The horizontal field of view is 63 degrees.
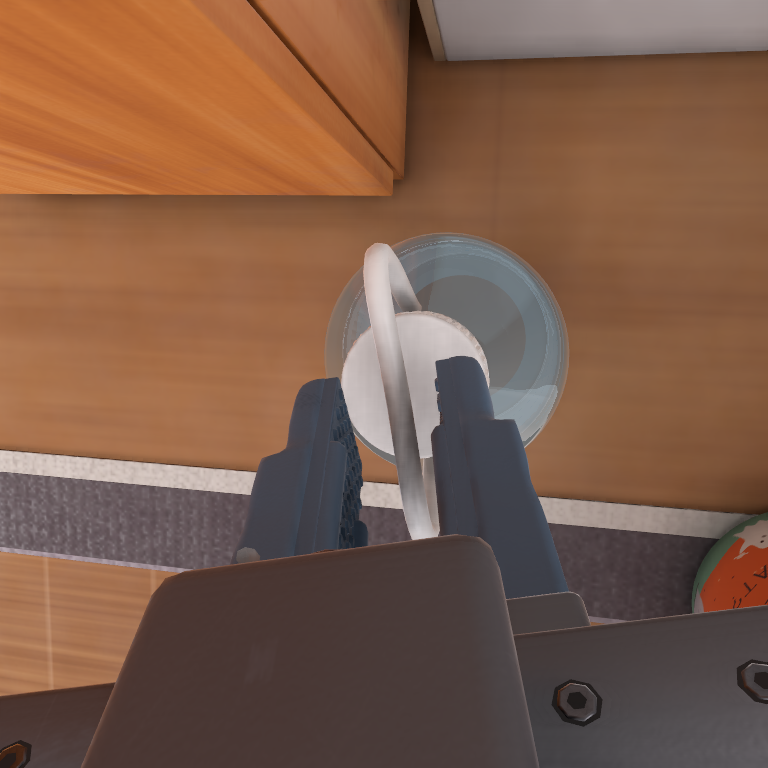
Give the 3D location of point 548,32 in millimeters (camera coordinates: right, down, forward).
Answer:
(94, -201, 359)

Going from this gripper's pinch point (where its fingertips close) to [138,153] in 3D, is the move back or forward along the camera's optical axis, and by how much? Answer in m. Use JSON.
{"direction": "forward", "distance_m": 0.134}

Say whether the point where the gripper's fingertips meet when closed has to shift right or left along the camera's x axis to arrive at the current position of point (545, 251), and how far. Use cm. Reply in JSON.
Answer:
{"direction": "right", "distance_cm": 10.3}

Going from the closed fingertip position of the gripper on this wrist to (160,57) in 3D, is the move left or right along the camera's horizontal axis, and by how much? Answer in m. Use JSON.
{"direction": "left", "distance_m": 0.063}

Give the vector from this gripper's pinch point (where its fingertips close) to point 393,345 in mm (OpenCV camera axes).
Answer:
(-1, -17, -5)

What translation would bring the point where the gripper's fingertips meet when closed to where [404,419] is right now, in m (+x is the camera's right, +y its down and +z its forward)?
(0.002, 0.001, -0.002)

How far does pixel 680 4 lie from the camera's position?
1.052 feet

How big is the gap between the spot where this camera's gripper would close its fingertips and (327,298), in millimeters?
298

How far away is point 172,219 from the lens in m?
0.458

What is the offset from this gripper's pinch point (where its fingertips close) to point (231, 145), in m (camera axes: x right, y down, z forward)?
(-0.069, -0.110, 0.112)

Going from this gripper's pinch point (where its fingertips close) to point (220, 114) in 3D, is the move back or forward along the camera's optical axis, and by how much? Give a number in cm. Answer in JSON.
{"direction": "forward", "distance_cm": 6.5}

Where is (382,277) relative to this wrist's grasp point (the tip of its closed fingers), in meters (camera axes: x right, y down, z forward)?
(-0.004, -0.033, -0.007)

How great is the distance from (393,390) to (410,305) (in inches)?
2.01

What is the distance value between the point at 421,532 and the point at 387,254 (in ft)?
0.231

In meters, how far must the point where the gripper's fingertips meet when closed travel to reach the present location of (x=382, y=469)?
0.301

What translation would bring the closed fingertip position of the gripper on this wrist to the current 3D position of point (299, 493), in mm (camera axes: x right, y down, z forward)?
(-19, 12, -43)

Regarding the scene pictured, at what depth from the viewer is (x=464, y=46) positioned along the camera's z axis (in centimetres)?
38.4

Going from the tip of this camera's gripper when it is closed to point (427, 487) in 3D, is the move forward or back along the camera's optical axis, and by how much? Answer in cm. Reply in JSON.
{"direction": "forward", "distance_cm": 3.1}

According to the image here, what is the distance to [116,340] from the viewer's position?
0.479 meters
